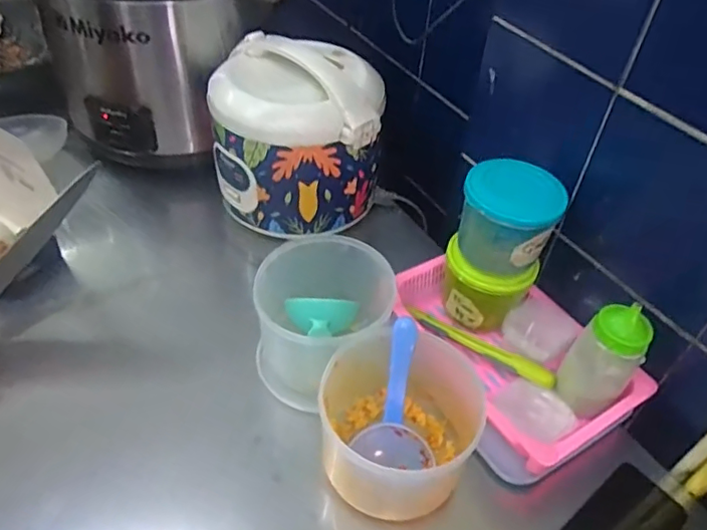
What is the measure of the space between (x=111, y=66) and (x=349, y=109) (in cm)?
41.3

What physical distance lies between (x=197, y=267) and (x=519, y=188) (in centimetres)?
68.5

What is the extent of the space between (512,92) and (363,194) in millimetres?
259

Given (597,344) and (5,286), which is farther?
(5,286)

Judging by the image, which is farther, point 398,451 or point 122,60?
point 122,60

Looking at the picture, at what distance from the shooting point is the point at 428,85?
101.1 centimetres

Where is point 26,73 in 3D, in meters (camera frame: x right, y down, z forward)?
(-0.647, -0.379, 1.138)

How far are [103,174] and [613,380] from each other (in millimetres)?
834

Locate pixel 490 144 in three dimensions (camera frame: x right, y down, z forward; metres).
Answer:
(0.202, -0.178, 0.848)

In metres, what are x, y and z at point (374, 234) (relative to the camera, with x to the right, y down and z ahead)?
(0.033, -0.049, 0.923)

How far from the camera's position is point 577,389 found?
66.5cm

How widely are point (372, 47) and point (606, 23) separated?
0.485 metres

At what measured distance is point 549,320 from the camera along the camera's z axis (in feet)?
2.496

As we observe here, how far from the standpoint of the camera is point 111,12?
856 millimetres

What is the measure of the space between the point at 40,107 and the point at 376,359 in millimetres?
963

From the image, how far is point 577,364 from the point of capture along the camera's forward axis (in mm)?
664

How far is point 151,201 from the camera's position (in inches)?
41.46

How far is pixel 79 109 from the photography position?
3.138 ft

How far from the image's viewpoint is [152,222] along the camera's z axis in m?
1.069

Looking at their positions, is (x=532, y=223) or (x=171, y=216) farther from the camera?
(x=171, y=216)

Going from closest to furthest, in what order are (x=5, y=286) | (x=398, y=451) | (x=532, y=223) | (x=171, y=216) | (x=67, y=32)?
(x=398, y=451) < (x=532, y=223) < (x=5, y=286) < (x=67, y=32) < (x=171, y=216)

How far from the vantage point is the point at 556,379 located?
700mm

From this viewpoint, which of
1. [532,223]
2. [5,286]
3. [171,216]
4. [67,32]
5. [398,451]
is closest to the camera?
[398,451]
